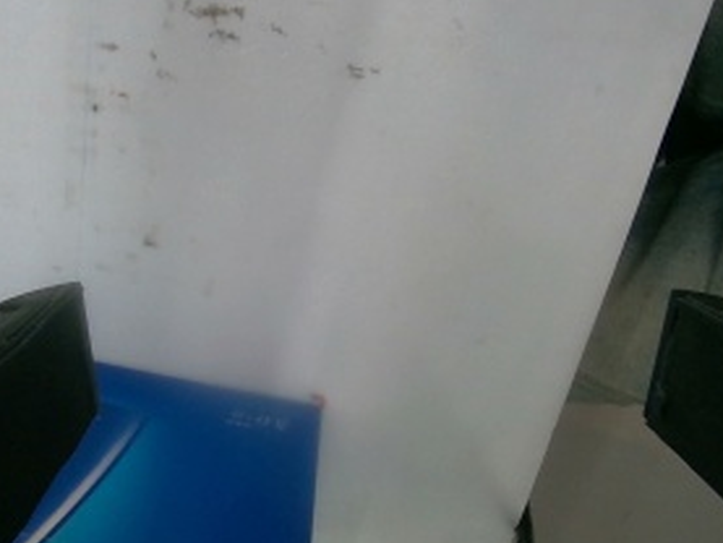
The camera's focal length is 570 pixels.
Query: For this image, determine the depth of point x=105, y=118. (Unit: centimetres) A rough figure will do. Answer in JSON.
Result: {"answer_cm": 29}
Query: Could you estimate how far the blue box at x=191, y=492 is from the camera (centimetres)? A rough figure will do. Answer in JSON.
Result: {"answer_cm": 25}
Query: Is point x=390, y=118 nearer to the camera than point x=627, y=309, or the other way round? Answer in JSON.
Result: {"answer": "point x=390, y=118"}
